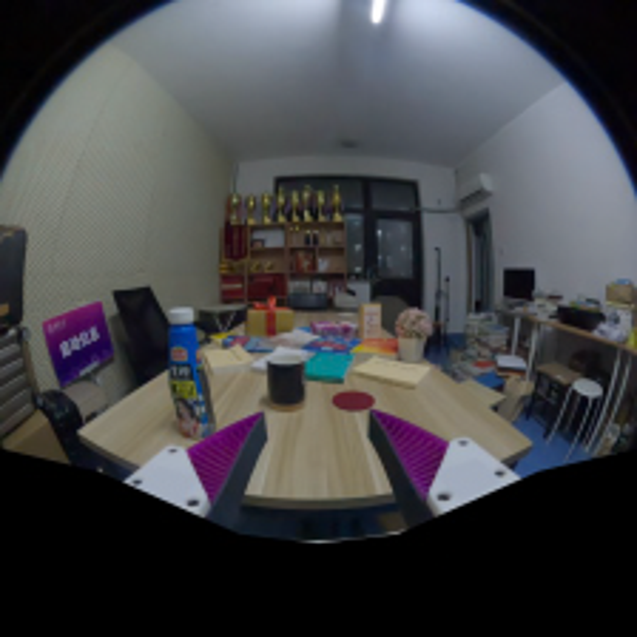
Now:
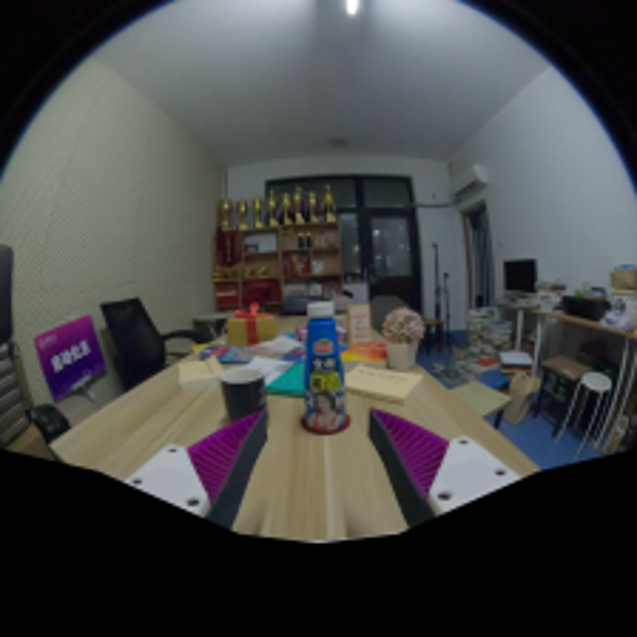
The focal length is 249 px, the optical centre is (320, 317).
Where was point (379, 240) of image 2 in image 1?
[381, 240]
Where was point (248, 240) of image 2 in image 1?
[256, 235]
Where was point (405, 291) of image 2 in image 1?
[406, 292]
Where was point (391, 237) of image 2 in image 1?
[392, 238]
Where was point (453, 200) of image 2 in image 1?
[458, 206]
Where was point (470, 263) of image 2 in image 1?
[471, 268]
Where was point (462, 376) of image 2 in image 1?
[459, 376]
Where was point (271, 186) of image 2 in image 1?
[280, 183]
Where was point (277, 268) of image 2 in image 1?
[283, 264]
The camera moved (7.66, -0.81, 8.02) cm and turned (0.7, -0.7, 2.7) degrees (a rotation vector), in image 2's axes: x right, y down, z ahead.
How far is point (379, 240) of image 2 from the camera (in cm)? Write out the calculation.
In image 1: (381, 240)
Lens distortion: small
With the camera's turn undone = (381, 240) rotated by (-0.7, 0.7, -2.7) degrees = (380, 240)
Shift in x = 380 - 379 = 1 px, too small to triangulate
Depth by eye ≈ 348.1 cm
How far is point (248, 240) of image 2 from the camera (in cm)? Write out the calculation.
In image 1: (256, 235)
Lens distortion: small
With the camera's turn undone = (256, 235) rotated by (-0.7, 0.7, -2.7) degrees = (256, 242)
Shift in x = 256 - 248 = 8 px, too small to triangulate
Depth by eye ≈ 325.9 cm
